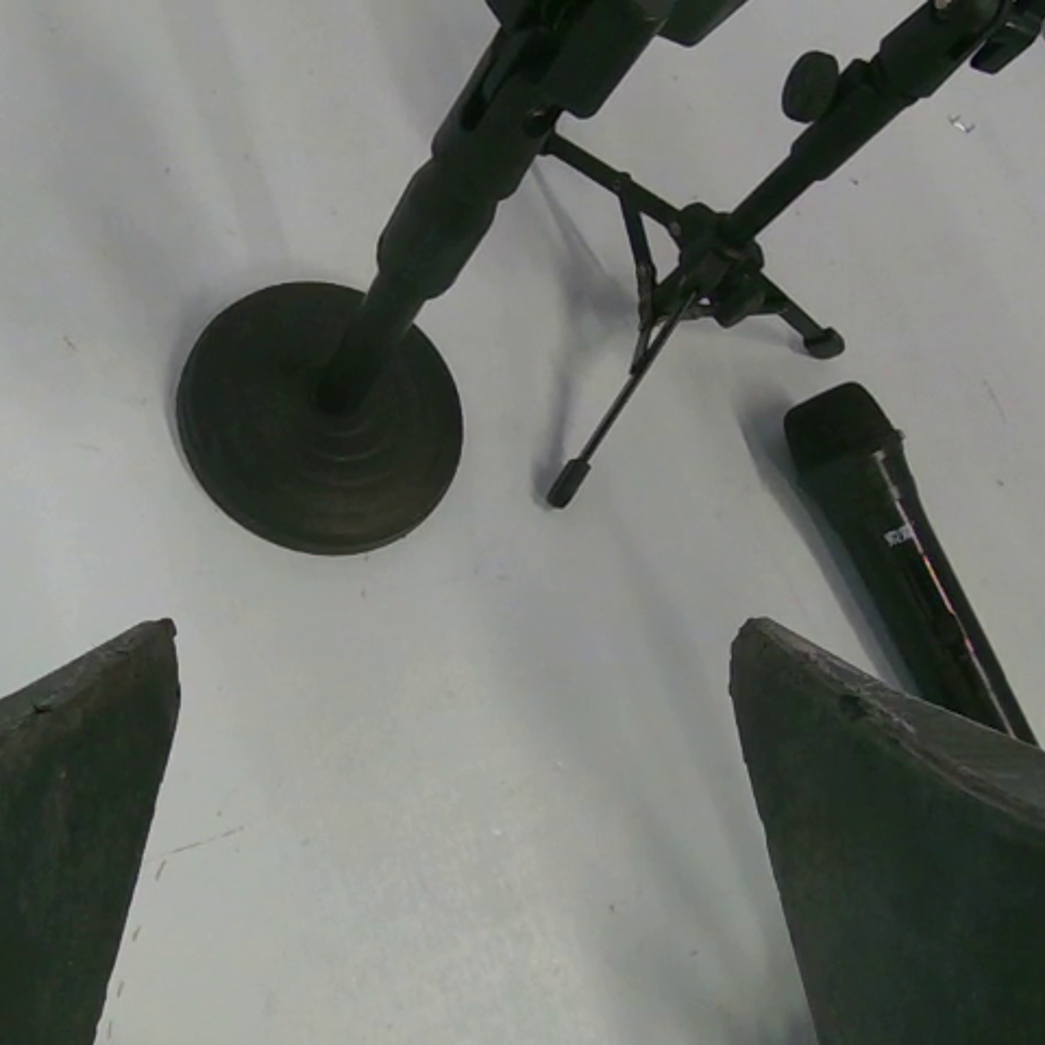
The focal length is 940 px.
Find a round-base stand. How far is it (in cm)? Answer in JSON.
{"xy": [325, 436], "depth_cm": 34.8}
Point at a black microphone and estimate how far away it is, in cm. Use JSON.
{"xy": [904, 556], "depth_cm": 41.2}
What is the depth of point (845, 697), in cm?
10.6
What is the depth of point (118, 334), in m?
0.35
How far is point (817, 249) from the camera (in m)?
0.51
